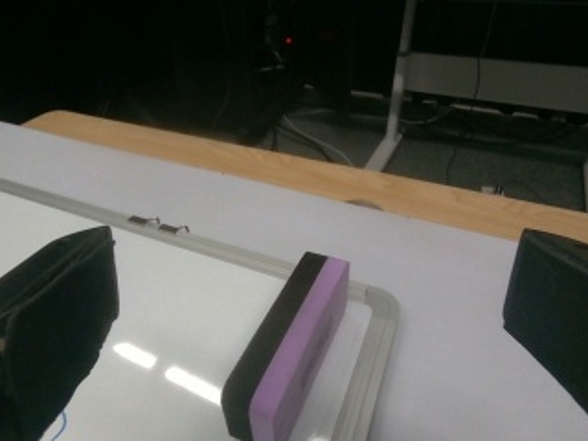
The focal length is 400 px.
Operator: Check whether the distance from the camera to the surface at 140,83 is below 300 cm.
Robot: yes
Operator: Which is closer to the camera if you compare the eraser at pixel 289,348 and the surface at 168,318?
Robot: the eraser at pixel 289,348
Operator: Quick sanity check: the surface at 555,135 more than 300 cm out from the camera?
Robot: no
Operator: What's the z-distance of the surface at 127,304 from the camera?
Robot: about 28.2 cm
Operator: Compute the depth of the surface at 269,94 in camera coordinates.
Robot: about 186.8 cm
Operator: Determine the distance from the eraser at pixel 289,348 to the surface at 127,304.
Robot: about 14.5 cm
